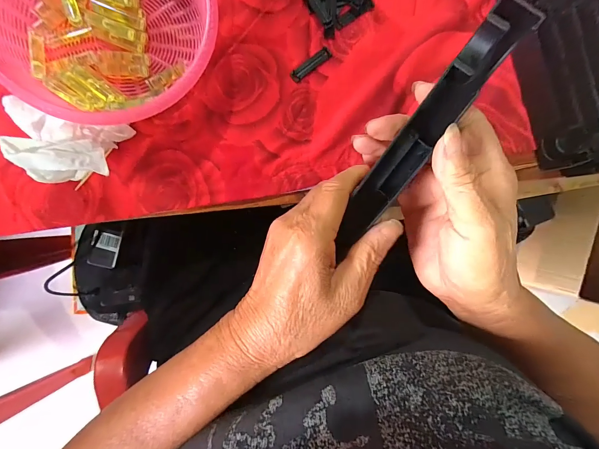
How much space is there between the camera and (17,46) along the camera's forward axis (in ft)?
0.771

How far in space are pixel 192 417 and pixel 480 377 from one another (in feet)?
0.583

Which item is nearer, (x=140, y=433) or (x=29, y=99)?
(x=140, y=433)

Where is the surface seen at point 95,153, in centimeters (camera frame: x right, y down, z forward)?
(-15.7, -5.5, 22.9)

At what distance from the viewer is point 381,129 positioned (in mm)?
203

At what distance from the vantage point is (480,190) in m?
0.169

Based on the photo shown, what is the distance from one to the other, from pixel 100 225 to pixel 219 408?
527 mm

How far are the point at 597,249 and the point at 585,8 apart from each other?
74.7 centimetres

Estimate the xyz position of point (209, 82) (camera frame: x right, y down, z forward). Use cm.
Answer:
(-8.2, -13.0, 27.1)

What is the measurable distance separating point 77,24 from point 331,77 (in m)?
0.221

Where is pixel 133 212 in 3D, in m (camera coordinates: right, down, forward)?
(-0.149, -0.011, 0.267)

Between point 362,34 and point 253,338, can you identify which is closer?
point 253,338

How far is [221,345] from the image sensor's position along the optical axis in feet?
0.635

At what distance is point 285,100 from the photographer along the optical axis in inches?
11.27

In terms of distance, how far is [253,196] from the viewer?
0.284m

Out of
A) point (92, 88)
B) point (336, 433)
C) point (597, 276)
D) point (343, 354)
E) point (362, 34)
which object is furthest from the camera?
point (597, 276)

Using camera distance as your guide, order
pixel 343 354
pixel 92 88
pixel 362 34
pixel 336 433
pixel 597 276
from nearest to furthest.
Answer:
pixel 336 433
pixel 343 354
pixel 92 88
pixel 362 34
pixel 597 276

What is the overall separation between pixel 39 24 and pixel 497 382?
1.408 feet

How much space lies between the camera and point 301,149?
28.6cm

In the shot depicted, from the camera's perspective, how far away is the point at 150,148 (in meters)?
0.267

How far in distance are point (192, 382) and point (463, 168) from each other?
0.688 ft

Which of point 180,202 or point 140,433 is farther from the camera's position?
point 180,202

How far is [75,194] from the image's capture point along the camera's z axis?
0.256 m
